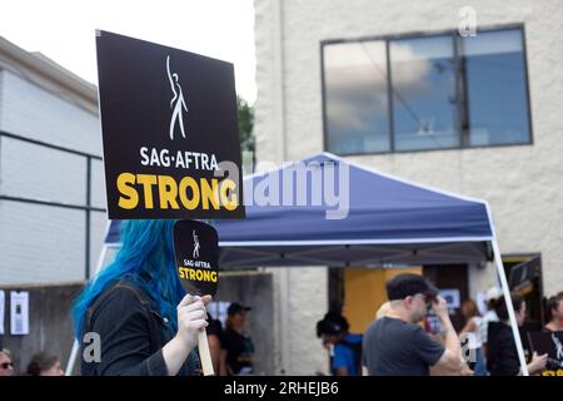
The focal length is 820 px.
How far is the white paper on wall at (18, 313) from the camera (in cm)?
722.3
